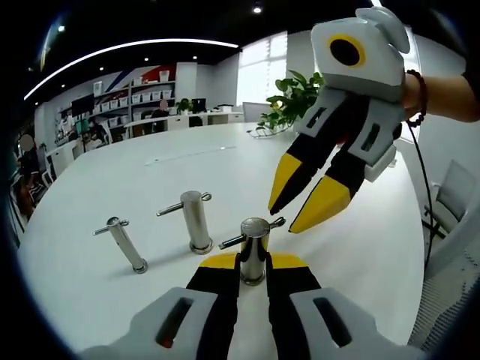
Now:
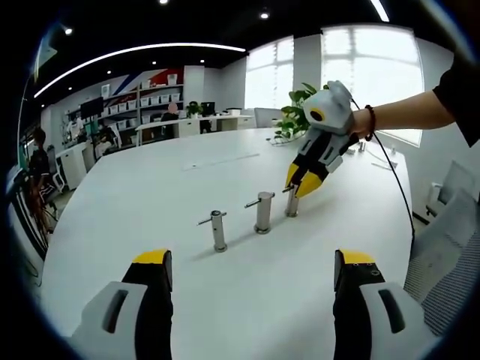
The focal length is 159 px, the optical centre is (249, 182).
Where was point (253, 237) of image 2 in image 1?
[188, 257]
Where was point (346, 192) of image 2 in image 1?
hidden
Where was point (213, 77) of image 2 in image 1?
[205, 74]
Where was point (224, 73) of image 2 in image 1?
[217, 69]
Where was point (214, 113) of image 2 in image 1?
[205, 110]
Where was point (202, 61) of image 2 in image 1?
[194, 57]
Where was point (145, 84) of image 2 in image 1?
[137, 81]
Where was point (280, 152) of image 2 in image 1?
[260, 145]
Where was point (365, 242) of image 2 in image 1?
[364, 269]
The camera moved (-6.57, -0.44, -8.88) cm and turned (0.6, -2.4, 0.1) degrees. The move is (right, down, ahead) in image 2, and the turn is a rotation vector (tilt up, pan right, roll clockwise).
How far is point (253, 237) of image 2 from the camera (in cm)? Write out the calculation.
In image 1: (188, 257)
Lens distortion: too large to triangulate
Depth ≈ 23.2 cm
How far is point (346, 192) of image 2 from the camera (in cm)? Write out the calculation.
In image 1: hidden, so can't triangulate
Depth ≈ 36.2 cm
